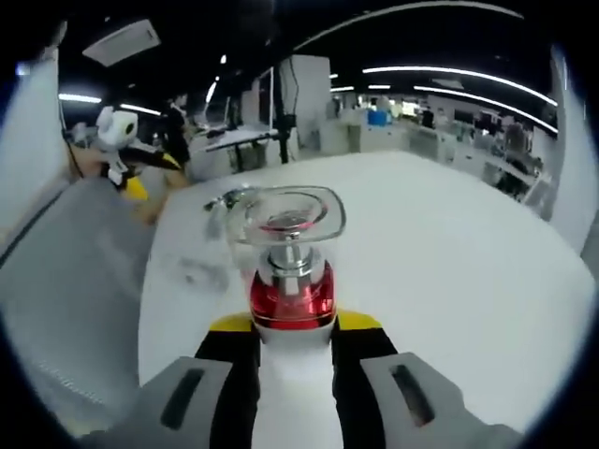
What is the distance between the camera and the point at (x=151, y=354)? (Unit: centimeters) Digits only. 15.0
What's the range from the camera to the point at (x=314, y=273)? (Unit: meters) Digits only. 0.078
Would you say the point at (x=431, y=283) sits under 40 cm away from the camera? yes
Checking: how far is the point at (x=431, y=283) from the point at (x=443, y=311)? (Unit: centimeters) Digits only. 4.9
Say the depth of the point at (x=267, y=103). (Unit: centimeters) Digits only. 63.2
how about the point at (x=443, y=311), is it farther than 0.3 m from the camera no
